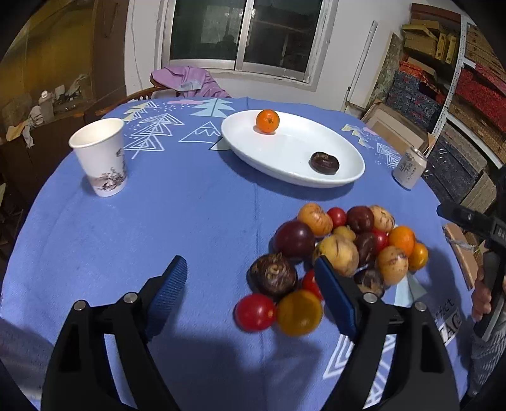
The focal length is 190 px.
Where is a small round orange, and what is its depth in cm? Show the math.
Pixel: (267, 121)
Opposite edges: (255, 119), (279, 124)
Size in the image = sqrt((279 - 255)^2 + (124 - 119)^2) = 25 px
Actual size: about 4.5 cm
Depth = focal length * actual size / size in the image = 190 * 4.5 / 25 = 34.2 cm
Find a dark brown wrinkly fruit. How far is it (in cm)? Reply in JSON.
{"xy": [325, 162], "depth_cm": 27.9}
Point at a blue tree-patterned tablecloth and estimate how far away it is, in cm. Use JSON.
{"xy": [190, 221], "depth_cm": 20.1}
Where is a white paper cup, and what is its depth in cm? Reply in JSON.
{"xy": [100, 156], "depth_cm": 16.1}
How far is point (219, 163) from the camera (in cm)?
27.8
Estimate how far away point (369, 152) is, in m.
0.436
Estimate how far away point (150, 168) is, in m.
0.250
